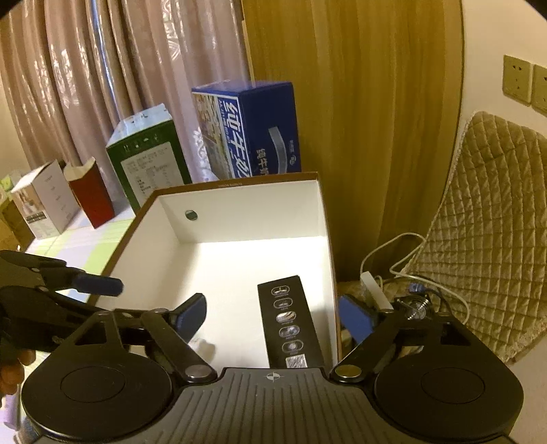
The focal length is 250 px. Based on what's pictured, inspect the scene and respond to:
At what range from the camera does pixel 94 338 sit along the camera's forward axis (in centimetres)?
6.7

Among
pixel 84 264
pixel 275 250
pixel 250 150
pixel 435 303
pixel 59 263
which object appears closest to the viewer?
pixel 59 263

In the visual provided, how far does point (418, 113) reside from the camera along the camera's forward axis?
473mm

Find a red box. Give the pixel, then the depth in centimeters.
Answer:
(91, 195), 47.6 centimeters

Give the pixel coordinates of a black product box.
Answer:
(291, 321)

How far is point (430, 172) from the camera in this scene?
22.71 inches

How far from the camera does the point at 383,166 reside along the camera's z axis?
0.57m

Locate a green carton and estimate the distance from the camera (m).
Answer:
(147,161), 0.380 m

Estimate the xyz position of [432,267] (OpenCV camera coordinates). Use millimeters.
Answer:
(428, 83, 586)

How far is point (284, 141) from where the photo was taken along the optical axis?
0.37 meters

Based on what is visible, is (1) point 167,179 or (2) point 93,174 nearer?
(1) point 167,179

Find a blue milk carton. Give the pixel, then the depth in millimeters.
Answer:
(253, 130), 340 millimeters

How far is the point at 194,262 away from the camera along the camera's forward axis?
39.1cm

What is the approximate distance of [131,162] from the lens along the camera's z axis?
1.204ft

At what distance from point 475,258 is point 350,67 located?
472 millimetres

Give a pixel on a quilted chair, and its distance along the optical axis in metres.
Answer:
(485, 222), 0.382 metres

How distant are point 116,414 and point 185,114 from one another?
4.577 ft

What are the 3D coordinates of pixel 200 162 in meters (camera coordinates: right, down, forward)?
(-0.396, -0.412, 1.333)

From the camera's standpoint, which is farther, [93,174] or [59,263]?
[93,174]

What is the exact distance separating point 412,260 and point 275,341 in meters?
0.62

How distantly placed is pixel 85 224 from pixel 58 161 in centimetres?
127.6

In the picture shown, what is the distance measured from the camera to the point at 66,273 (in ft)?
0.54

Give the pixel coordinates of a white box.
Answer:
[44, 202]
